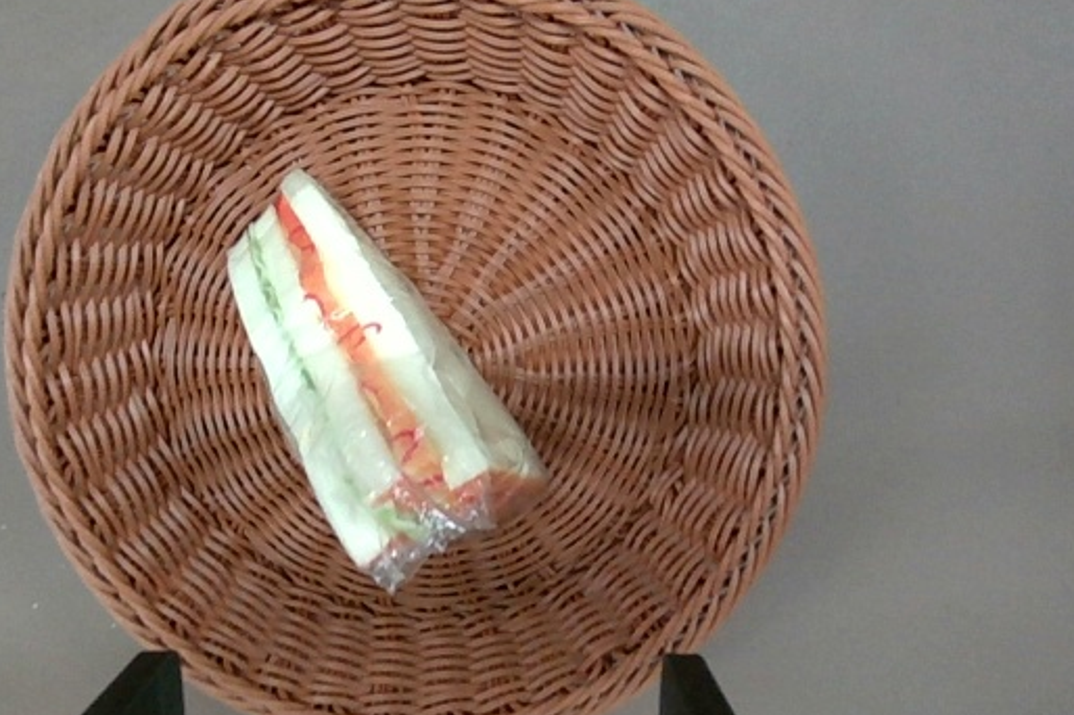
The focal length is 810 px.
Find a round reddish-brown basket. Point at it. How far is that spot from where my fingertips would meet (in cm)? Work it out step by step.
Where the fingertips would meet: pixel (428, 666), depth: about 16.3 cm
Round reddish-brown basket: pixel (581, 201), depth: about 31.4 cm
Forward = object depth - fingertip depth = 31.4 - 16.3 = 15.1 cm
Right of the fingertips: about 4.8 cm
Down from the fingertips: about -13.2 cm
Distance = sqrt(forward^2 + right^2 + down^2) = sqrt(15.1^2 + 4.8^2 + (-13.2)^2) = 20.6 cm
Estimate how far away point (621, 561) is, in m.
0.335
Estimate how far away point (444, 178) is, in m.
0.315
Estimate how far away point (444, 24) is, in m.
0.280
